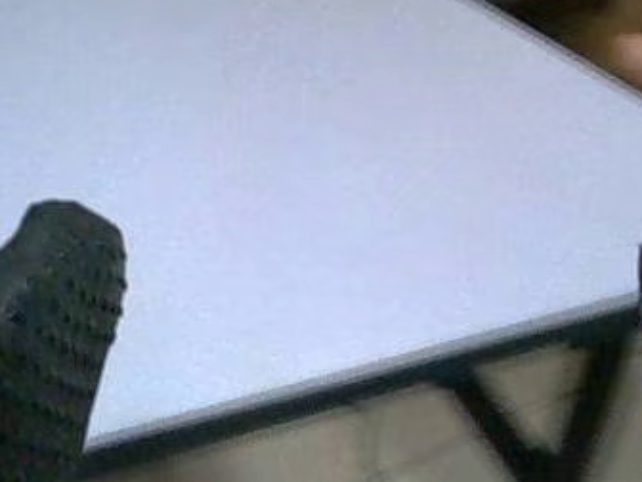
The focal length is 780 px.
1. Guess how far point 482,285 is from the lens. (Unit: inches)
Looking through the camera, point 482,285 is about 11.9 in away.
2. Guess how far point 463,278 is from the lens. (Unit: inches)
Looking through the camera, point 463,278 is about 12.1 in away.
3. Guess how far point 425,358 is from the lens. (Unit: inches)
Looking through the camera, point 425,358 is about 10.6 in away.
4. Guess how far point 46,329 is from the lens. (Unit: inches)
Looking through the camera, point 46,329 is about 3.1 in away.
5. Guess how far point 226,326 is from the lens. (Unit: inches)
Looking through the camera, point 226,326 is about 10.7 in away.
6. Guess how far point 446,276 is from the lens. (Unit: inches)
Looking through the camera, point 446,276 is about 12.1 in away.
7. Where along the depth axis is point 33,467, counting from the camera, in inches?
The camera sees point 33,467 at a depth of 3.0 in.
